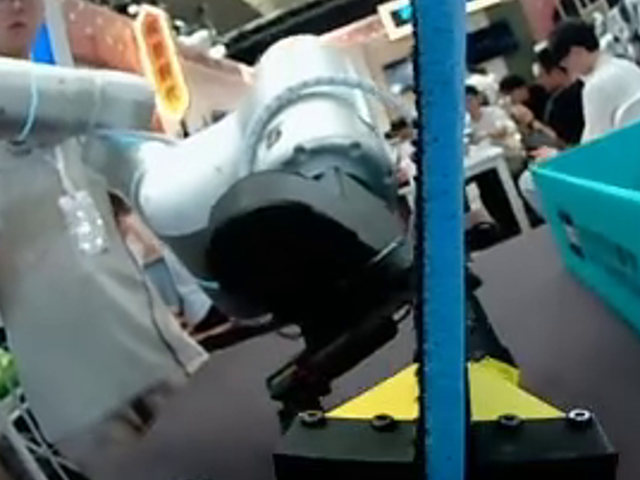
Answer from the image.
Looking through the camera, the surface at column 251, row 442 is about 54 cm away.
The camera is separated from the surface at column 428, row 464 by 7 cm.
The camera sees the surface at column 146, row 330 at a depth of 97 cm.
The depth gap between the surface at column 316, row 380 and the farther surface at column 115, row 371 is 64 cm.
distance from the surface at column 251, row 442 to the surface at column 115, row 371 is roughly 49 cm
The range from the camera to the surface at column 634, row 106 is 180 cm.
